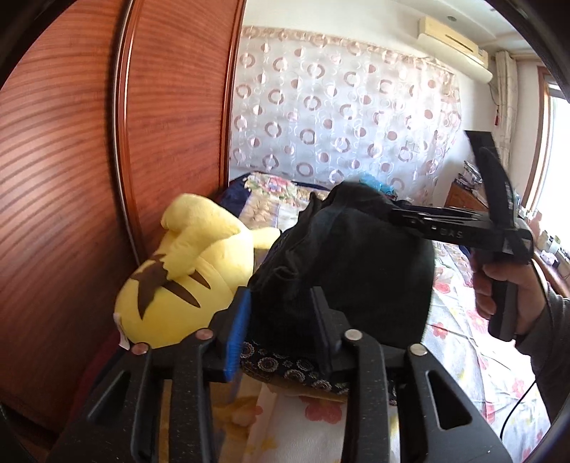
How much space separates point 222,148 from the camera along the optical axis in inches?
39.49

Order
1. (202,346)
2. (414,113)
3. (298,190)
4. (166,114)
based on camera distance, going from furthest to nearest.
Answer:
(414,113) > (298,190) > (166,114) > (202,346)

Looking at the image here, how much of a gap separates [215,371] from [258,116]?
199.9 centimetres

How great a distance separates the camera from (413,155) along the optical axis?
161.4 cm

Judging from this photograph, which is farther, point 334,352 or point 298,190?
point 298,190

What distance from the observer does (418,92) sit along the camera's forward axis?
1.296 m

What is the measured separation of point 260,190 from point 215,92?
1.732ft

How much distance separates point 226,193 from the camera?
0.920 m

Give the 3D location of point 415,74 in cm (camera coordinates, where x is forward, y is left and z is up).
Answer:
(120.7, -117.1, 143.4)

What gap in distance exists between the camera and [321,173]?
188.9 centimetres

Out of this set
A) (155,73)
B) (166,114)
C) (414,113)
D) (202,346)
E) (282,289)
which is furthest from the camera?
(414,113)

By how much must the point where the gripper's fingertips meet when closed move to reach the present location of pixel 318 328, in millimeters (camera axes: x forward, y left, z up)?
(-51, -15, 1)

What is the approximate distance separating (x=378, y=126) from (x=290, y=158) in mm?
844

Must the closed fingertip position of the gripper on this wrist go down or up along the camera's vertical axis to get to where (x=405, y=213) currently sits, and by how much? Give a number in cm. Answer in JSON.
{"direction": "up", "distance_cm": 5.7}

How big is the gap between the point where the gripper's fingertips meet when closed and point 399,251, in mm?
95

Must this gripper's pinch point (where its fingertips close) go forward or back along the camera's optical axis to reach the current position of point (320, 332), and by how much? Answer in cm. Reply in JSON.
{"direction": "back", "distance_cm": 5.3}

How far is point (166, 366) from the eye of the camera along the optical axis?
58 mm

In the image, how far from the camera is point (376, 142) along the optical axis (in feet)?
5.409

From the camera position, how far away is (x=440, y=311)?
0.253 metres

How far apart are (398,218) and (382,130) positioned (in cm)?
186.9

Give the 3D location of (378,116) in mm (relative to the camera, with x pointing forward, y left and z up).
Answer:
(1517, -838, 1055)

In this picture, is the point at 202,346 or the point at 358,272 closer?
the point at 202,346

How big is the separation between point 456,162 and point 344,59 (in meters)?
1.418

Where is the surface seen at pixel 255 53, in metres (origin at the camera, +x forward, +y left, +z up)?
(1.357, 0.200, 1.594)

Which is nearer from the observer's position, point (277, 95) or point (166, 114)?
point (166, 114)

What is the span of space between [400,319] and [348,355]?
3.42 inches

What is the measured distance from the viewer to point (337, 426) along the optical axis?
13.3 cm
